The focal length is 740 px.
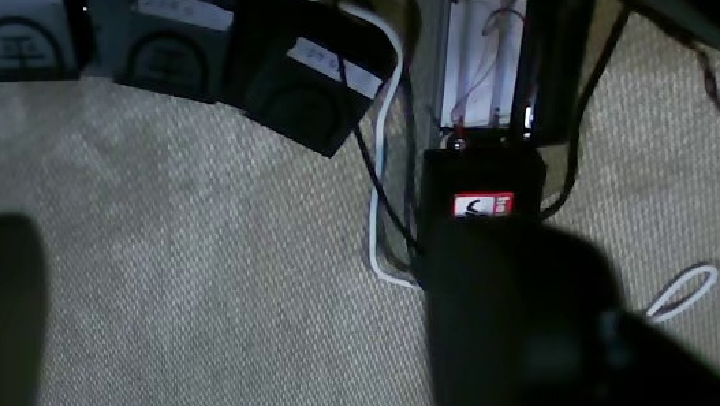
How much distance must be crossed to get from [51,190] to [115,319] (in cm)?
14.7

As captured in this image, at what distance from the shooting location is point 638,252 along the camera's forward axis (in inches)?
30.89

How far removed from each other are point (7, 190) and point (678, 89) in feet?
2.003

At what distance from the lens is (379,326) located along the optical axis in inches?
29.82

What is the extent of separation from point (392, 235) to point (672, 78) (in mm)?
275

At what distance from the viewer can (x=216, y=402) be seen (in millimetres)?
776

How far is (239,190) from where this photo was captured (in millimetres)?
683

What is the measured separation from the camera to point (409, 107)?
657 millimetres

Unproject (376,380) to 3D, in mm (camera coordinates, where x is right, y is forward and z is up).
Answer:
(17, 784, -189)

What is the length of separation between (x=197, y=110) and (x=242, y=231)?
0.399 ft

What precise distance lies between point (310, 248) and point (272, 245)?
37mm

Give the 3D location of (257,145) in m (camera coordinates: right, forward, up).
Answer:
(-0.093, 0.669, 0.050)

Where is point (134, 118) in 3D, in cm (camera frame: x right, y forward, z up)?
(-19.9, 64.9, 7.5)

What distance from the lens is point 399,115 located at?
65.8cm

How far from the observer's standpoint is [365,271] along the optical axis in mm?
729

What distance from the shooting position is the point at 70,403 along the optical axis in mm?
761

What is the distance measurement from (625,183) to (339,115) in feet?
0.978

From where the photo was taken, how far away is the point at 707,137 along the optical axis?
2.431ft
